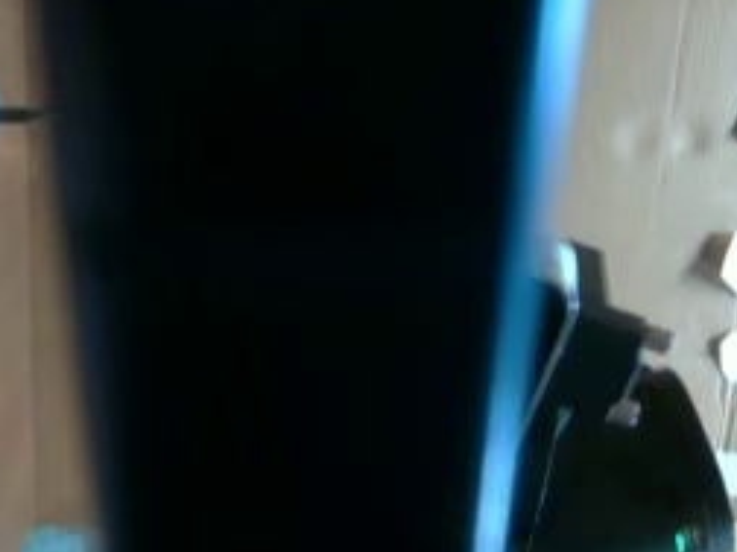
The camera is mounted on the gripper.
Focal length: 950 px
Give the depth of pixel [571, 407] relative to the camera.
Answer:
Somewhere near 26.1 centimeters.
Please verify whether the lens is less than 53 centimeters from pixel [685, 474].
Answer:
Yes.
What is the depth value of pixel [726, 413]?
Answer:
I'd say 110.9 centimeters.
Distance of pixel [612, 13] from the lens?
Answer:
95.7 centimeters, roughly.
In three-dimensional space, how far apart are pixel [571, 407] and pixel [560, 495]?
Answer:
Somewhere around 2.6 centimeters.
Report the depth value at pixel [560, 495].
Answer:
I'd estimate 26.9 centimeters.
